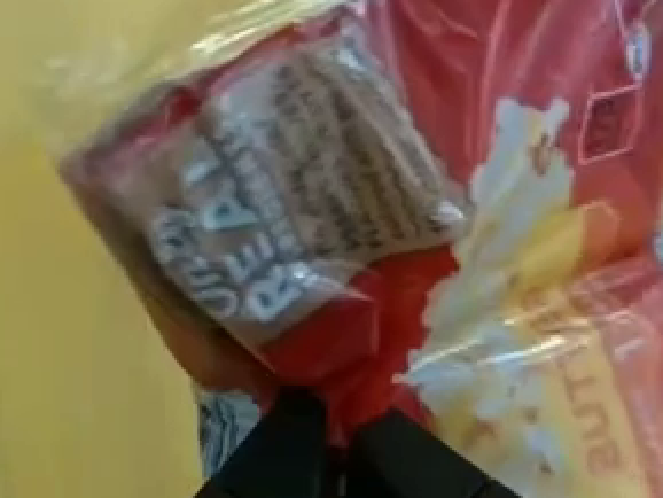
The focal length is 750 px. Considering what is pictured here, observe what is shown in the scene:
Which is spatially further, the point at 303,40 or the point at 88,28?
the point at 88,28

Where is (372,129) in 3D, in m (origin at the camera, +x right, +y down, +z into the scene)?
(0.005, -0.014, 0.091)

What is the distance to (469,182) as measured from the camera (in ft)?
0.32

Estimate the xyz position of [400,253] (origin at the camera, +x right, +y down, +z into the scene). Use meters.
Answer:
(0.008, 0.001, 0.095)

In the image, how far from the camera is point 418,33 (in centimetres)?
9.4

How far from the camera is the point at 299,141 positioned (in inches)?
3.56

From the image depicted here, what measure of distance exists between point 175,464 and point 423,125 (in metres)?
0.13

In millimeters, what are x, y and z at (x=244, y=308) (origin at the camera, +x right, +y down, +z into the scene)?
(-11, 7, 91)

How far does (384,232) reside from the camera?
0.307ft

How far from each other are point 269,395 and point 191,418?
0.319 feet

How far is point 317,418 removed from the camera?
3.55 inches

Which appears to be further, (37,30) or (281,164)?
(37,30)

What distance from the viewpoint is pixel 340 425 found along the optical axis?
0.09 metres

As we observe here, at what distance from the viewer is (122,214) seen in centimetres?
8.9

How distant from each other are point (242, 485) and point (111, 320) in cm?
13.3

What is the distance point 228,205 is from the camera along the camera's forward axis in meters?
0.09

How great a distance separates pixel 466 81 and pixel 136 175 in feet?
0.14

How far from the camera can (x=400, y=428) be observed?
0.287 ft
